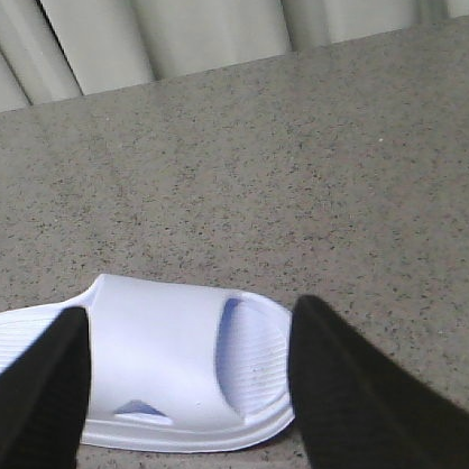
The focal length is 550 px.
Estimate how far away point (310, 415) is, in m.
0.101
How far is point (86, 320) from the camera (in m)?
0.105
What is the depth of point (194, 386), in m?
0.284
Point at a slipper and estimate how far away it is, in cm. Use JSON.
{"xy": [190, 357], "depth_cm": 29.3}
